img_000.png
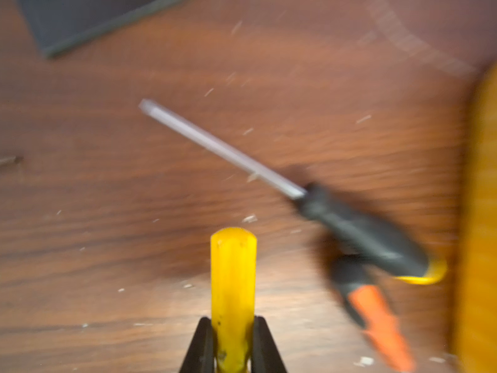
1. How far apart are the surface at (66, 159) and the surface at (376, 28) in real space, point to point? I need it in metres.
0.194
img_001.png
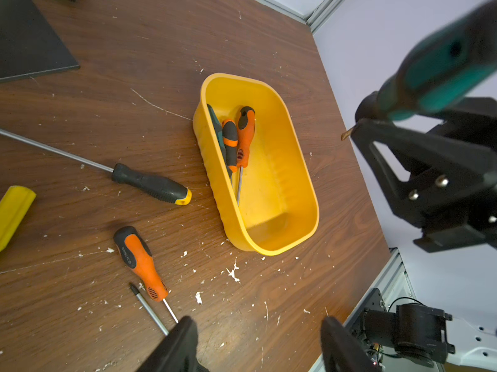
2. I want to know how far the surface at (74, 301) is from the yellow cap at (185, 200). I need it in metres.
0.140
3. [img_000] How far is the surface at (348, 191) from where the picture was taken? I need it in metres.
0.140
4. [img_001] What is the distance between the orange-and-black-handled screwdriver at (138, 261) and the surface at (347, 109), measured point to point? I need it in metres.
0.680
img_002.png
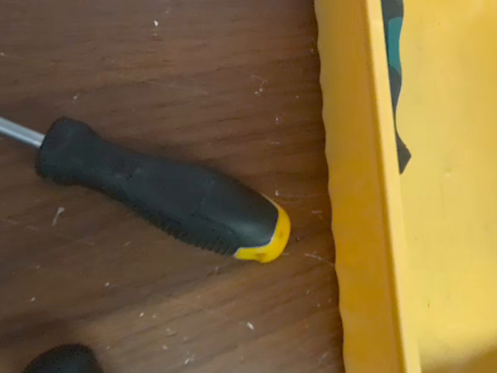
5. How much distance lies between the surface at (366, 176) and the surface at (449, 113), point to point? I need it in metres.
0.105
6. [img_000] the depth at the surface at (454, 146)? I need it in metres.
0.152
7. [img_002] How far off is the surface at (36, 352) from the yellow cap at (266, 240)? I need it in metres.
0.079
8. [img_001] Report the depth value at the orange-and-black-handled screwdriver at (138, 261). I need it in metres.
0.219
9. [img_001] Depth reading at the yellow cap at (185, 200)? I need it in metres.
0.268
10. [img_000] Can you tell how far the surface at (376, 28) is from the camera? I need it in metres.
0.139
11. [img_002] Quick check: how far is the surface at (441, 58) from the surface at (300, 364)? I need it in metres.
0.159
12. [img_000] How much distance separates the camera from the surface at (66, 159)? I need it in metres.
0.108
